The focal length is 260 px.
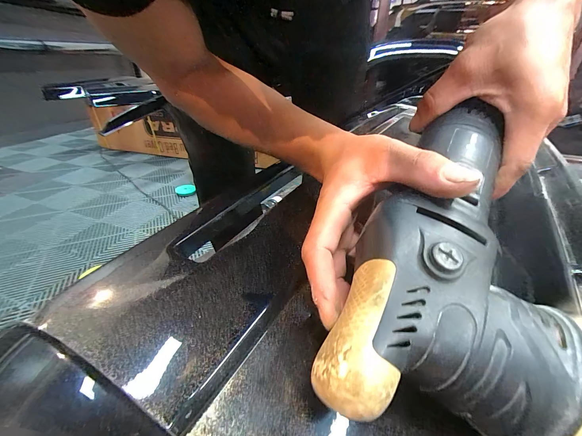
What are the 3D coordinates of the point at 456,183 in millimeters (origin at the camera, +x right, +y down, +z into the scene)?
(87, -18, 140)

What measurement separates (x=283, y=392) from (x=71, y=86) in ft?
6.277

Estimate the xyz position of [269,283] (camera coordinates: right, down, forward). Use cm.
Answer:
(-1.7, 5.1, 20.7)

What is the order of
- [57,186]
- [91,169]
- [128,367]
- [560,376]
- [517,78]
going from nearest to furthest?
1. [560,376]
2. [128,367]
3. [517,78]
4. [57,186]
5. [91,169]

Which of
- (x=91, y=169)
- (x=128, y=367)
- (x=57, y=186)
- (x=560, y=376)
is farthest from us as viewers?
(x=91, y=169)

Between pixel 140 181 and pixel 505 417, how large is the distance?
1529 mm

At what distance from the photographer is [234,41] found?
1.317ft

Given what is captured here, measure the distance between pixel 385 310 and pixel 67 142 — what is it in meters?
2.261

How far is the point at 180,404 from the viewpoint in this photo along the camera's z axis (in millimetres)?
144

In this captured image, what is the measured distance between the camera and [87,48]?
1693mm

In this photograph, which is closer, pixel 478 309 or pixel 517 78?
pixel 478 309

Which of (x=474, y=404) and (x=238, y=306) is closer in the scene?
(x=474, y=404)

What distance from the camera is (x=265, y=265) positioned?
21.6 cm

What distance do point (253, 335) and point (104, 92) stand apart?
1.733m

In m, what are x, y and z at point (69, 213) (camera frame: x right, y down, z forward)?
(-0.863, -0.019, 1.032)

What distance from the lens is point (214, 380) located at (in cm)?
15.6

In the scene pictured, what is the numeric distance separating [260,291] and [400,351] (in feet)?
0.358

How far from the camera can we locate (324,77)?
0.457 metres

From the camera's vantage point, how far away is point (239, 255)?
0.728 feet

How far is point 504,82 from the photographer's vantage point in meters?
0.191

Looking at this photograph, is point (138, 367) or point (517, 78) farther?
point (517, 78)

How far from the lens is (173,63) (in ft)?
0.892
